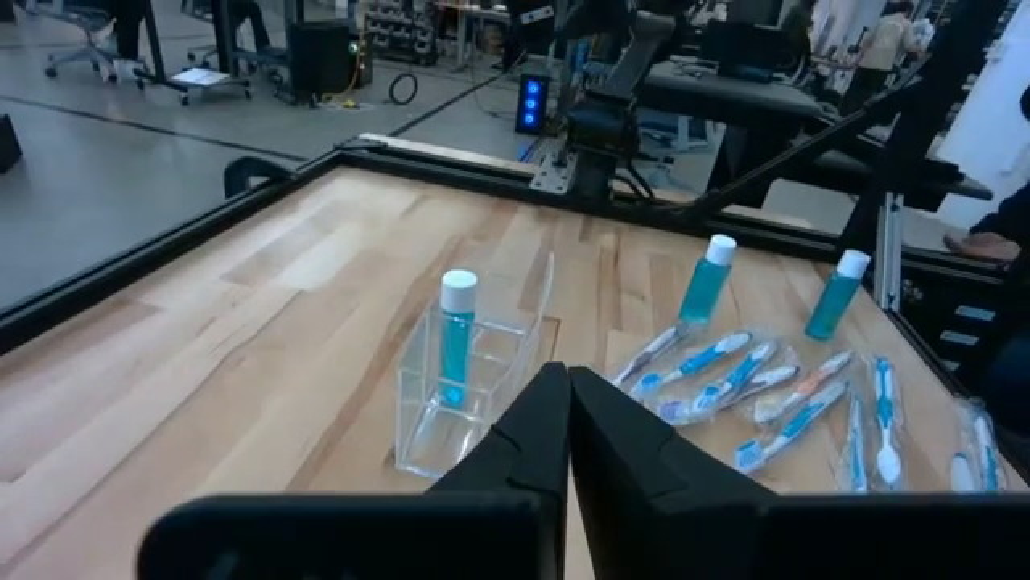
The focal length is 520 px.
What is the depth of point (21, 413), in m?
0.286
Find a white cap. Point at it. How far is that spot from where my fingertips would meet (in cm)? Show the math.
Where the fingertips would meet: pixel (568, 387), depth: about 11.0 cm
White cap: pixel (459, 281), depth: about 33.3 cm
Ahead = object depth - fingertip depth = 33.3 - 11.0 = 22.3 cm
Right of the fingertips: about -4.9 cm
Down from the fingertips: about -2.9 cm
Total distance = sqrt(ahead^2 + right^2 + down^2) = sqrt(22.3^2 + (-4.9)^2 + (-2.9)^2) = 23.0 cm
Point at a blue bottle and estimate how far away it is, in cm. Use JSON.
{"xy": [845, 281], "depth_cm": 49.3}
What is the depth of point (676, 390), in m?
0.414
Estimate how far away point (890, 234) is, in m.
0.617
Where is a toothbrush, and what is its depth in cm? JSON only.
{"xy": [752, 458], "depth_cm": 35.8}
